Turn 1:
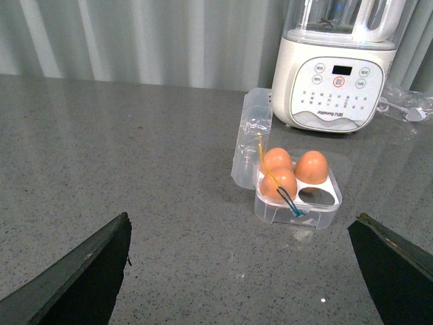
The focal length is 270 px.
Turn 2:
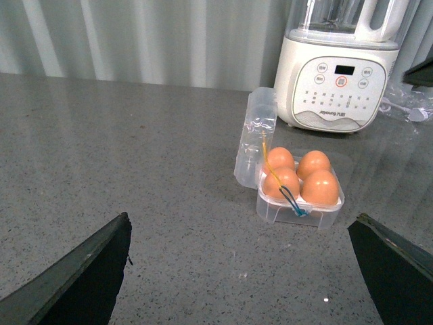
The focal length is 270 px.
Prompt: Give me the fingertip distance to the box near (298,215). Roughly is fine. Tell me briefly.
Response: The fingertips are 9 inches from the box near (298,215).

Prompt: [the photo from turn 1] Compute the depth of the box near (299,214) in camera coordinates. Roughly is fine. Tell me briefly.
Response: Around 12 inches.

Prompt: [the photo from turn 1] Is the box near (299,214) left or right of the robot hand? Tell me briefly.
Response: right

